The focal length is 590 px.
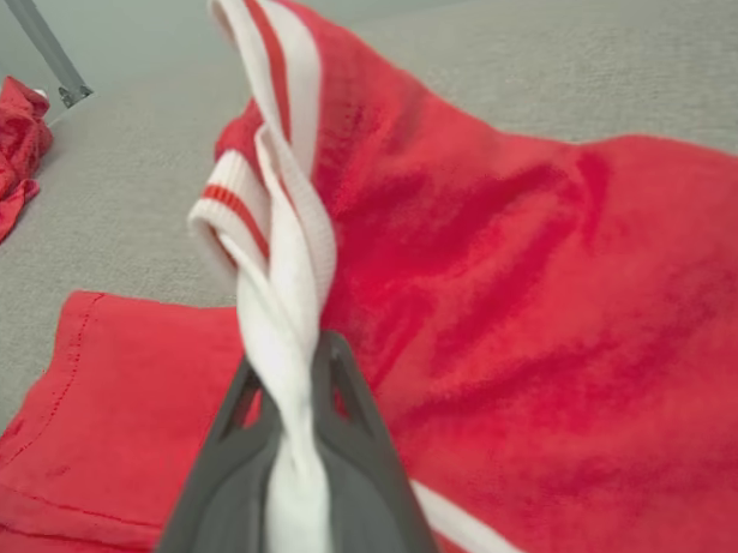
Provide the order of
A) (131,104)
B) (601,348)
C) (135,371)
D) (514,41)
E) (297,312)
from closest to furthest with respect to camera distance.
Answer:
(297,312) < (601,348) < (135,371) < (514,41) < (131,104)

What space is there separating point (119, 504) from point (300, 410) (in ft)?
0.45

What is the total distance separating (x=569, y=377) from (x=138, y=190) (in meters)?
0.29

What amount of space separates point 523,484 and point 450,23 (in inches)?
12.71

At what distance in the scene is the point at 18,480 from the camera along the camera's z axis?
0.20m

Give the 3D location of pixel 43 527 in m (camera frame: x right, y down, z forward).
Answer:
(-0.113, 0.088, 0.188)

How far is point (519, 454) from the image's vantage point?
0.473ft

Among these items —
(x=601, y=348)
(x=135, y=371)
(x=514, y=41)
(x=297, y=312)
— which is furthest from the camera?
(x=514, y=41)

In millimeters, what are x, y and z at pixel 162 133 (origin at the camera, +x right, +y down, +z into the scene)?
(-146, -102, 408)

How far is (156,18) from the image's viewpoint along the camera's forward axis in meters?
0.92

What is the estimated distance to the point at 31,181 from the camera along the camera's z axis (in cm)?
42.0

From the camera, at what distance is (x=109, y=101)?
52.2 cm

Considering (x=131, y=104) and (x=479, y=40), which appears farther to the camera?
(x=131, y=104)

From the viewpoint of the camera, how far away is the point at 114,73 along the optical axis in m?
1.05

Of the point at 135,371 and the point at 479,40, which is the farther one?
the point at 479,40

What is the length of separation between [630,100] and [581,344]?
0.15 metres

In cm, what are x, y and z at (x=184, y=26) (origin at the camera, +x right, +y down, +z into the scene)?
(-29.1, -39.6, 91.7)

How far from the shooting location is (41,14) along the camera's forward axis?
101.4cm

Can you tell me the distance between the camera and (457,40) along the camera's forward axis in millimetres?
361

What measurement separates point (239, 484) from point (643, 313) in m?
0.12

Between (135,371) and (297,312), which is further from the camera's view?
(135,371)

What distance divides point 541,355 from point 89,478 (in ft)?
0.51

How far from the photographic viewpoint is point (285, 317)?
0.10m
